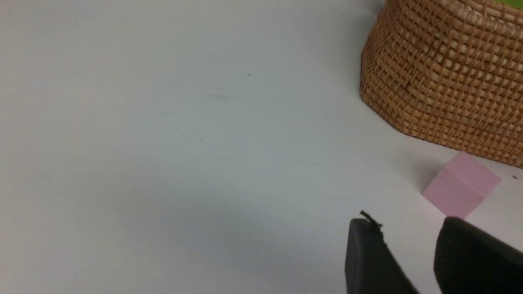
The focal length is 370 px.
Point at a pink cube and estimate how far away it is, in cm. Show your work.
Position in the image: (461, 189)
Endpoints: (440, 210), (481, 163)
Apparent span = sqrt((481 - 440)**2 + (210 - 163)**2) = 62 px
True span ~ 4.8 cm
Distance from the camera = focal length * true span / apparent span = 370 * 4.8 / 62 = 28.6 cm
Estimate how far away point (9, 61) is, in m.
0.30
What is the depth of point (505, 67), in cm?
29.7
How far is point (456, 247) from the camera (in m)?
0.10
